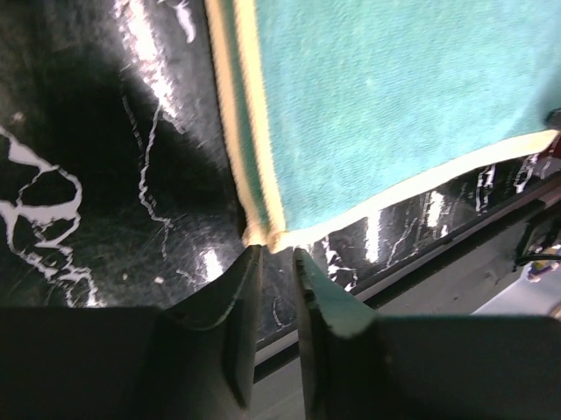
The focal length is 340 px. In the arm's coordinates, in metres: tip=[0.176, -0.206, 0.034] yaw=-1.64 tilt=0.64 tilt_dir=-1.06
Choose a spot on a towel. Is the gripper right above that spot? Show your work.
Towel: pixel (359, 104)
Going straight down, the gripper lands at: (258, 237)
Offset right in the picture ≈ 0.052 m
Offset up in the picture ≈ 0.057 m
Picture right, in the arm's axes = (cos(yaw), sin(yaw)) = (cos(-1.64), sin(-1.64)) = (-0.069, -0.998)
Picture up, in the arm's axes = (-sin(yaw), cos(yaw)) = (0.998, -0.069)
Move = offset right × picture right + offset up × picture up = 0.052 × (-0.069, -0.998) + 0.057 × (0.998, -0.069) = (0.053, -0.056) m
New position = tip + move = (0.176, -0.206) + (0.053, -0.056) = (0.229, -0.262) m
Length of the move = √(0.053² + (-0.056)²) = 0.077 m
Lined up (within 0.02 m)? 0.077 ≥ 0.02, so no
